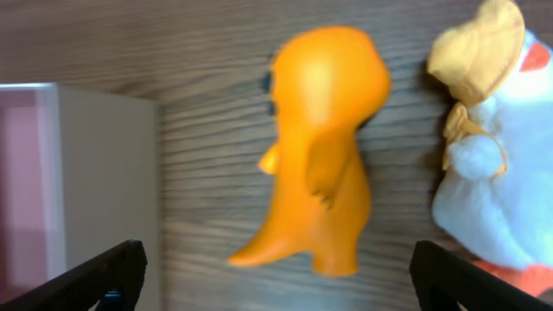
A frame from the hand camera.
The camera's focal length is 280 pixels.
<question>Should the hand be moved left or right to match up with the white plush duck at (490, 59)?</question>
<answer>right</answer>
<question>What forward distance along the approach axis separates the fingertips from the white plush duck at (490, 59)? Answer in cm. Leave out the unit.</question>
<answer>6.7</answer>
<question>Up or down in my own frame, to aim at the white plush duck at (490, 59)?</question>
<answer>up</answer>
